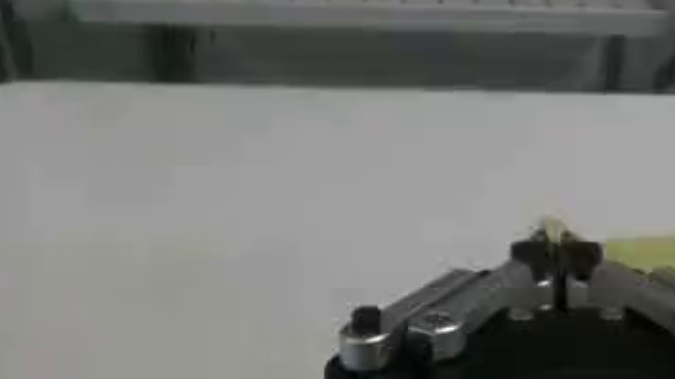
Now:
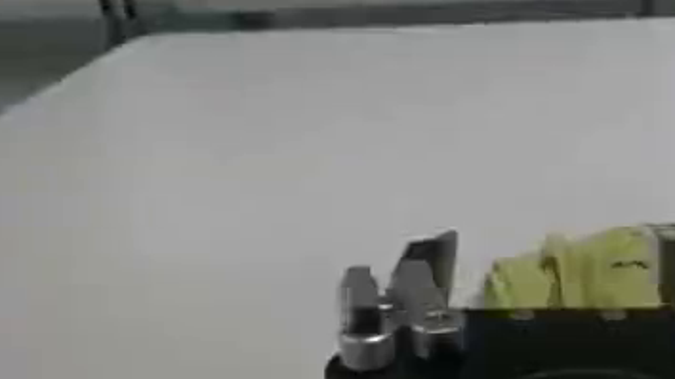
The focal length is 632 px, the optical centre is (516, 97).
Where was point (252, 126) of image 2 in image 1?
[135, 271]
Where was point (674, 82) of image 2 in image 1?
out of view
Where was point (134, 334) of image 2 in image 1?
out of view
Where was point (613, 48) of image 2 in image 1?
[623, 142]
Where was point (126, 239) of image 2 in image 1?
out of view
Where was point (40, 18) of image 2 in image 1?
out of view
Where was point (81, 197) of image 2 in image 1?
out of view
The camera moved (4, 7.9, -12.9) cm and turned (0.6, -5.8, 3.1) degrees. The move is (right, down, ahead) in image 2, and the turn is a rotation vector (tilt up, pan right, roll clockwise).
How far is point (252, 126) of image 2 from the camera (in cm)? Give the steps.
Match in image 1: (135, 271)
Lens distortion: small
Without the rotation = (135, 271) rotated by (-0.6, 5.8, -3.1) degrees = (226, 287)
Disparity in y = 287 - 126 = 161 px
Pixels from centre = 287 - 97 = 190 px
Depth = (focal length * move down - pixels from centre * move ahead) / disparity = (632 * 7.9 - 190 * (-12.9)) / 161 = (4992.8 - (-2451)) / 161 = 7443.8 / 161 = 46.2 cm
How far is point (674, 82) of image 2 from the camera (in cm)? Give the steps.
Match in image 1: out of view, so can't triangulate
Estimated depth ~ 51.3 cm
